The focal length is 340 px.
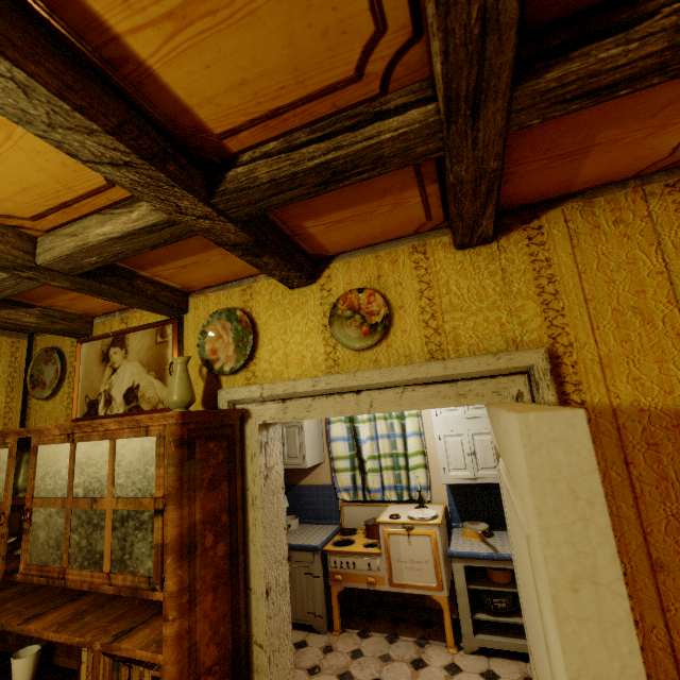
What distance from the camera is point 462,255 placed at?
151cm

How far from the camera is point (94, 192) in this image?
113 centimetres

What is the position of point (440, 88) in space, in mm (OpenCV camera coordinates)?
(217, -542, 733)

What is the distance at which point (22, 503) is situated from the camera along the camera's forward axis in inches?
68.4

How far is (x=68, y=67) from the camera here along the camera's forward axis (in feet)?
2.27

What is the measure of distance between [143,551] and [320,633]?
9.85ft

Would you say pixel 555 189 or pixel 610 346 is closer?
pixel 610 346

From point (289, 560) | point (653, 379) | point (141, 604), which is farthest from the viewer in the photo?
point (289, 560)

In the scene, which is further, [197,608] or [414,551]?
[414,551]

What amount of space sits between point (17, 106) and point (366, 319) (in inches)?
49.8

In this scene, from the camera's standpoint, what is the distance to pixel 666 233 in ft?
4.13

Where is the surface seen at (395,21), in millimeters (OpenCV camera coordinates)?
(116, -661, 707)

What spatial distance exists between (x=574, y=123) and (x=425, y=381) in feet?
3.25

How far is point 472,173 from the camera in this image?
1.01 metres

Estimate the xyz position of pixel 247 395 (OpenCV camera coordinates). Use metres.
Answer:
(-0.47, 0.28, 1.71)

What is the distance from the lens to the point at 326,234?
1.53 m

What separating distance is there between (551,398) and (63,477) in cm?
209

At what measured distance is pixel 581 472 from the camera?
387mm

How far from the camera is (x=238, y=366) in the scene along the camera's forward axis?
1.80 metres

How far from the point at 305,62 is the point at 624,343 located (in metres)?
1.38

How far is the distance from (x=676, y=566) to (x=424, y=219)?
1504 millimetres

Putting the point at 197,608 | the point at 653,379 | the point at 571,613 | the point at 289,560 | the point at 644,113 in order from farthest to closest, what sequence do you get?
the point at 289,560 → the point at 197,608 → the point at 653,379 → the point at 644,113 → the point at 571,613

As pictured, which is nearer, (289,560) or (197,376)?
(197,376)
